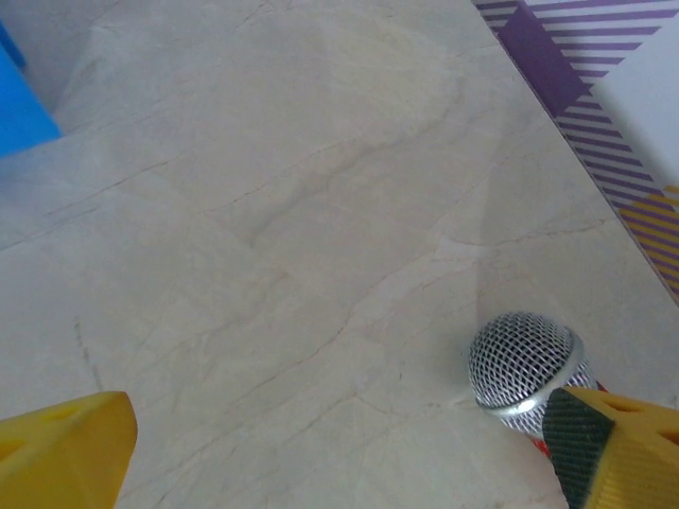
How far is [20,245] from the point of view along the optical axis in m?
0.182

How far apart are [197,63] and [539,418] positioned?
241 millimetres

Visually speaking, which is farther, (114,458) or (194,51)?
(194,51)

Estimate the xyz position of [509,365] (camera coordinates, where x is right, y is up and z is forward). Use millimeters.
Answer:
(71, -44, 167)

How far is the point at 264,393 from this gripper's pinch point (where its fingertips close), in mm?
101

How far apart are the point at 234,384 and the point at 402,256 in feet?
0.340

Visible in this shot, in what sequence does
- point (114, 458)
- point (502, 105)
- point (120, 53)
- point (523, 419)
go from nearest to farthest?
point (114, 458) < point (523, 419) < point (120, 53) < point (502, 105)

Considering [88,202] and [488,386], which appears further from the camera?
[88,202]

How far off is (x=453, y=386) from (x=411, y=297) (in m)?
0.048

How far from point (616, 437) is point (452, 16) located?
0.286 metres

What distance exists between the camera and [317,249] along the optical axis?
210 millimetres

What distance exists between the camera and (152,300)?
0.187 meters

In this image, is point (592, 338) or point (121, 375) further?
point (592, 338)

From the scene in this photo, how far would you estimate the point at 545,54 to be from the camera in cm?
31.8

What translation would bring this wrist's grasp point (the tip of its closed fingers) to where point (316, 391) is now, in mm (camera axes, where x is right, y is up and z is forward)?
(-10, -27, 96)

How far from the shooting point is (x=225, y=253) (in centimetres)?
20.0

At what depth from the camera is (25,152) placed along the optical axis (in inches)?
7.66

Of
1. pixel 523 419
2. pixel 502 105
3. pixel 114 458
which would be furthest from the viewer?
pixel 502 105

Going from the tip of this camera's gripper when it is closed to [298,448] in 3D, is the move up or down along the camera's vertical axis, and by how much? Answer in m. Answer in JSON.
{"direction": "down", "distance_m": 0.049}

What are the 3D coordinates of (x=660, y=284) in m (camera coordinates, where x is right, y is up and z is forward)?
(0.195, -0.017, 0.247)

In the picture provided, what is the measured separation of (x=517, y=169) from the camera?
251mm

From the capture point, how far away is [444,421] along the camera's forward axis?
0.645 feet

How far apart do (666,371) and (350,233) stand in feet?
0.633

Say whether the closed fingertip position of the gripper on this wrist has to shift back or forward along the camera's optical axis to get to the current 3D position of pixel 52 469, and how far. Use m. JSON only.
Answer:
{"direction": "back", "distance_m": 0.025}

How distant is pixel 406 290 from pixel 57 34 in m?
0.226

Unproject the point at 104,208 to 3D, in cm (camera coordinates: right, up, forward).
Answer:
(-10.8, 2.2, 19.4)

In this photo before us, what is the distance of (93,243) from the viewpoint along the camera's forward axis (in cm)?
18.9
